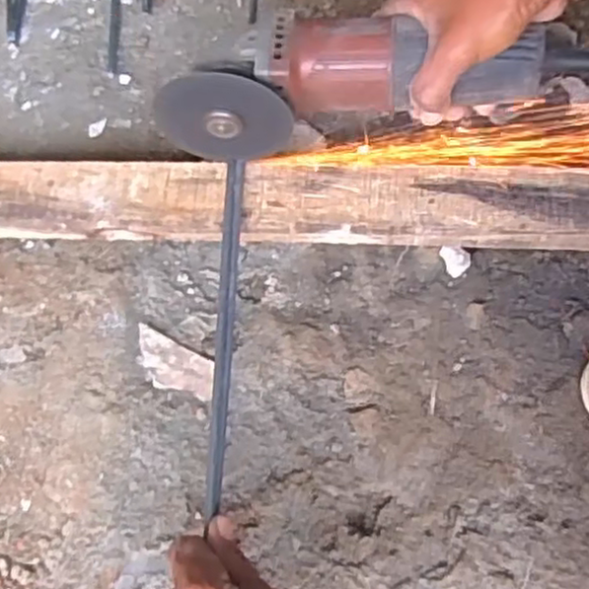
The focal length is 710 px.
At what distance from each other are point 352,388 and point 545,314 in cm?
16.7

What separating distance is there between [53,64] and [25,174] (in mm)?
176

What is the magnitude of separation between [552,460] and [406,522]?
0.395ft

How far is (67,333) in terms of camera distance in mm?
579

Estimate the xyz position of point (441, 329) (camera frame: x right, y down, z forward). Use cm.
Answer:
(11.9, 3.0, 57.8)

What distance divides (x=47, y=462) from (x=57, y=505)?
0.111 ft

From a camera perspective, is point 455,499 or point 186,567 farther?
point 455,499

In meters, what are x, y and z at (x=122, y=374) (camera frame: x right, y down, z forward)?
(-0.136, 0.064, 0.556)

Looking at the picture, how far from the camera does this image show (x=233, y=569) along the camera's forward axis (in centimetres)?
40.1

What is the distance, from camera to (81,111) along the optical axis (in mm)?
690

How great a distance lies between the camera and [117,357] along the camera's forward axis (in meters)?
0.564

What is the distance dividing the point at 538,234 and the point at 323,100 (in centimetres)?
18.7

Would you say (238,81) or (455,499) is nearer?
(238,81)

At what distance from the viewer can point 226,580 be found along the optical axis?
388mm

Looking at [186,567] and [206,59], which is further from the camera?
[206,59]

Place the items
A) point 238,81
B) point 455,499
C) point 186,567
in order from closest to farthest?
1. point 186,567
2. point 238,81
3. point 455,499

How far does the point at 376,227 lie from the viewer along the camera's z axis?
54.3cm

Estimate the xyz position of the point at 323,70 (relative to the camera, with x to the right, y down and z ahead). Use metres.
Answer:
(0.020, -0.155, 0.503)

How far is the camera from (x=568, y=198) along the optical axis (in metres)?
0.529

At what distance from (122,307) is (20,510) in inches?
6.97

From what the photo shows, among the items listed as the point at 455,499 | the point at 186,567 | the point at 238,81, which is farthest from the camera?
the point at 455,499

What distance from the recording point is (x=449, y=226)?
0.534 m

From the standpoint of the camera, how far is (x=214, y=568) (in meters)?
0.393
